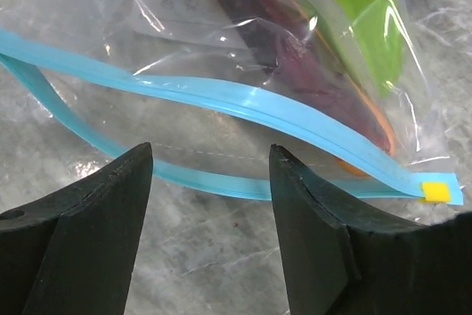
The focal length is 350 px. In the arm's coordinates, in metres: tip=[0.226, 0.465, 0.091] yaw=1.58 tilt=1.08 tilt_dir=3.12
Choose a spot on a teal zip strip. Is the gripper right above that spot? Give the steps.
Teal zip strip: pixel (197, 95)
Going straight down, the gripper lands at: (207, 162)
Offset right in the image ≈ -0.005 m
Offset up in the image ≈ 0.020 m
Image right, in the arm's axes = (cos(yaw), sin(yaw)) = (cos(1.58), sin(1.58)) = (-0.009, 1.000)
Image up, in the arm's axes = (-sin(yaw), cos(yaw)) = (-1.000, -0.009)
Move = offset right × image right + offset up × image up = -0.005 × (-0.009, 1.000) + 0.020 × (-1.000, -0.009) = (-0.020, -0.005) m
Goal = tip + move = (0.226, 0.465) + (-0.020, -0.005) = (0.206, 0.460) m
Length of the move = √((-0.020)² + (-0.005)²) = 0.021 m
Lined up (within 0.02 m)? 0.021 ≥ 0.02, so no
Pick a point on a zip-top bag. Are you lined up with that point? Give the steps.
Zip-top bag: pixel (197, 22)
Going straight down, the gripper lands at: (207, 162)
Offset right in the image ≈ -0.008 m
Offset up in the image ≈ 0.087 m
Image right, in the arm's axes = (cos(yaw), sin(yaw)) = (cos(1.58), sin(1.58)) = (-0.009, 1.000)
Image up, in the arm's axes = (-sin(yaw), cos(yaw)) = (-1.000, -0.009)
Move = offset right × image right + offset up × image up = -0.008 × (-0.009, 1.000) + 0.087 × (-1.000, -0.009) = (-0.087, -0.009) m
Goal = tip + move = (0.226, 0.465) + (-0.087, -0.009) = (0.139, 0.456) m
Length of the move = √((-0.087)² + (-0.009)²) = 0.087 m
Lined up (within 0.02 m)? 0.087 ≥ 0.02, so no
